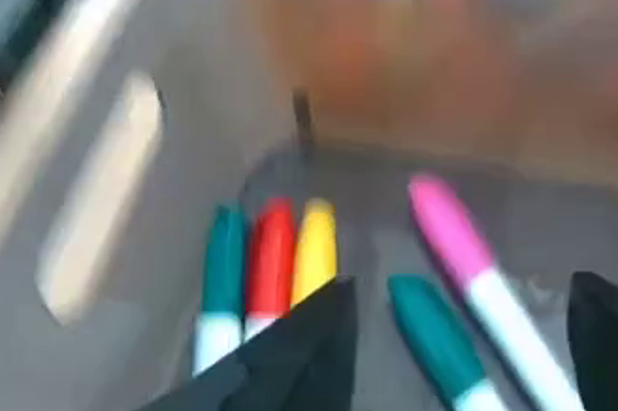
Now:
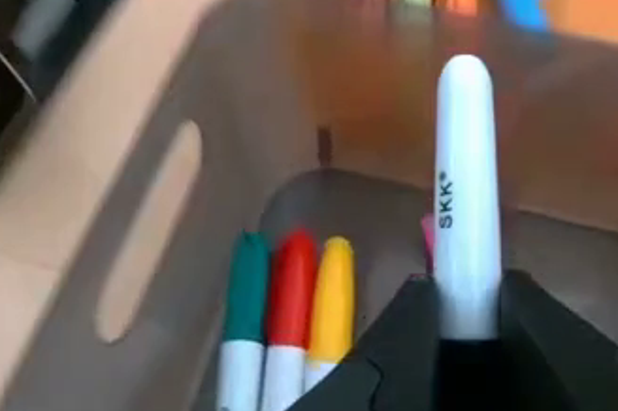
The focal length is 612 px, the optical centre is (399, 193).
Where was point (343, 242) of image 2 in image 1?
[322, 205]
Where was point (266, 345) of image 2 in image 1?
[244, 315]
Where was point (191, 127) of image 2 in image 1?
[143, 84]
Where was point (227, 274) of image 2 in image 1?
[202, 251]
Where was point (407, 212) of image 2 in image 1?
[395, 180]
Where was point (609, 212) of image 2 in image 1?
[609, 168]
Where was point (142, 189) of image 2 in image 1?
[92, 151]
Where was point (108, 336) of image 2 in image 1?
[55, 310]
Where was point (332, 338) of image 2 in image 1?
hidden
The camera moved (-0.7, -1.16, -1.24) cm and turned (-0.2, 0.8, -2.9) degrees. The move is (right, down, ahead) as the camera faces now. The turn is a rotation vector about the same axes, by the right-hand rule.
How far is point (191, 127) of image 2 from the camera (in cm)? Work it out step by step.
Match in image 1: (143, 84)
Lens distortion: small
Without the rotation = (143, 84) rotated by (0.2, -0.8, 2.9) degrees = (139, 68)
Disparity in y = 68 - 127 = -59 px
Pixels from centre = 68 - 193 = -125 px
Depth = (focal length · move down - pixels from centre · move ahead) / disparity = (612 · (-1.16) - (-125) · (-1.24)) / (-59) = (-709.92 - 155) / (-59) = -864.92 / (-59) = 14.7 cm
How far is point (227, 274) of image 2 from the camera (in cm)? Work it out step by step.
Match in image 1: (202, 251)
Lens distortion: small
Without the rotation = (202, 251) rotated by (0.2, -0.8, 2.9) degrees = (190, 239)
Disparity in x = 190 - 227 = -37 px
Pixels from centre = 190 - 399 = -209 px
Depth = (focal length · move right - pixels from centre · move ahead) / disparity = (612 · (-0.7) - (-209) · (-1.24)) / (-37) = (-428.4 - 259.16) / (-37) = -687.56 / (-37) = 18.6 cm
